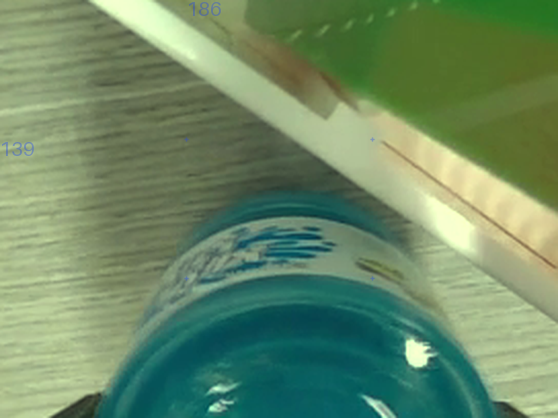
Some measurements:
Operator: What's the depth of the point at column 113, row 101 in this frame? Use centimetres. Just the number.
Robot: 17.7
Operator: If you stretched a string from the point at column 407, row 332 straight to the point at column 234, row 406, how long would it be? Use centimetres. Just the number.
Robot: 2.7
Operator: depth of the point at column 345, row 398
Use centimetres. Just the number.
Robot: 11.2
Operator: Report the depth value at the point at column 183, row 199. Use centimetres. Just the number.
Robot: 18.2
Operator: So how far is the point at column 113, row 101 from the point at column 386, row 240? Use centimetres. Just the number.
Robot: 6.6
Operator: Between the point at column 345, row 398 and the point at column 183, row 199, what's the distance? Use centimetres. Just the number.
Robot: 8.2
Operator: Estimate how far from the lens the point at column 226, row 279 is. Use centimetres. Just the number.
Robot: 12.2
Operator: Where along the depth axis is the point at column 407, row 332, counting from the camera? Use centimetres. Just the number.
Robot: 11.3
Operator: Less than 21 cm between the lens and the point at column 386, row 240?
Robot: Yes
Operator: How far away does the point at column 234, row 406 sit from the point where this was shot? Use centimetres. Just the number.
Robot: 11.3
